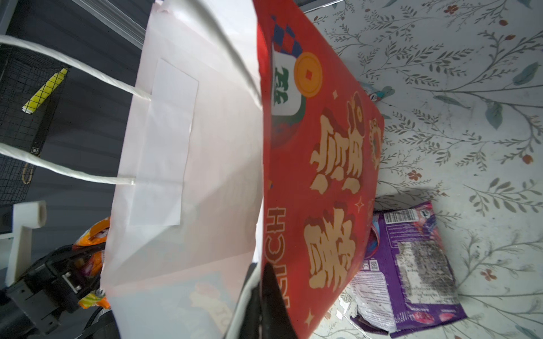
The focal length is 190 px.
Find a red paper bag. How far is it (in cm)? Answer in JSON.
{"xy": [323, 119], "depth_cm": 12.1}
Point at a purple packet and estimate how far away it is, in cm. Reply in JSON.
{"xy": [404, 286], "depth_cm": 22.3}
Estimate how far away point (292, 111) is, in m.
0.097
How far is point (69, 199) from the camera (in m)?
0.558
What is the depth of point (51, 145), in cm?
51.9
